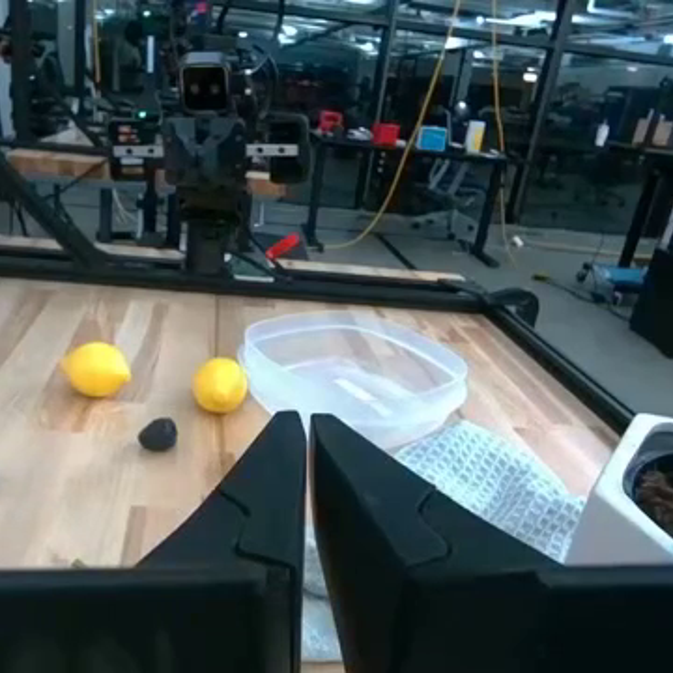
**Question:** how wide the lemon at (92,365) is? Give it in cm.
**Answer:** 4.4 cm.

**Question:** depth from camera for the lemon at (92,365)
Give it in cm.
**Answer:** 47.3 cm.

